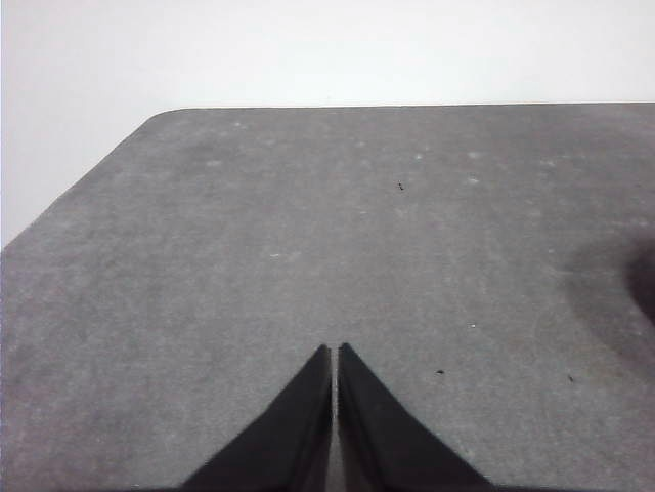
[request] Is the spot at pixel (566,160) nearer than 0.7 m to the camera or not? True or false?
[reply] true
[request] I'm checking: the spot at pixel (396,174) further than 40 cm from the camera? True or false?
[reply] true
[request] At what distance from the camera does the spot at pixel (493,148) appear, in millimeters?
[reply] 555
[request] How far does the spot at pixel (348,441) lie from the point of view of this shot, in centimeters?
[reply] 10.0
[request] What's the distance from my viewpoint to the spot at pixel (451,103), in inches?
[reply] 27.2
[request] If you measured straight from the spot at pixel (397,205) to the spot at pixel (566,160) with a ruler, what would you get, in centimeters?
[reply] 22.1
